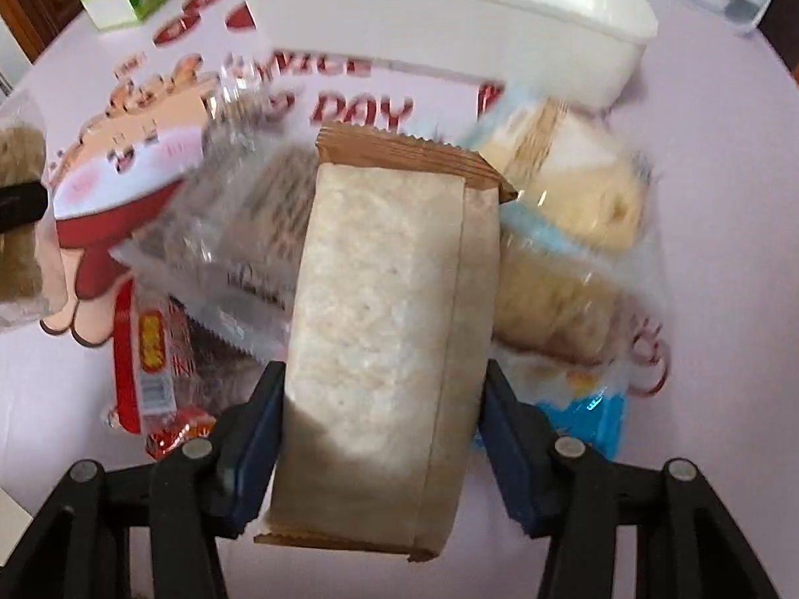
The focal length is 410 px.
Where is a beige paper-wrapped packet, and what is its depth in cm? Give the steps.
Position in the image: (393, 320)
Edges: (292, 332), (485, 360)
Size in the image = sqrt((485 - 292)**2 + (360 - 332)**2) = 195 px
Physical size ~ 5.3 cm
Distance = focal length * physical size / size in the image = 410 * 5.3 / 195 = 11.1 cm
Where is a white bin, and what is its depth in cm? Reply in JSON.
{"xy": [521, 0], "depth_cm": 20.5}
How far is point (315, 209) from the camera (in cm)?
11.3
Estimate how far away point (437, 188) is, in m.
0.11
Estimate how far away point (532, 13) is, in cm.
21.1
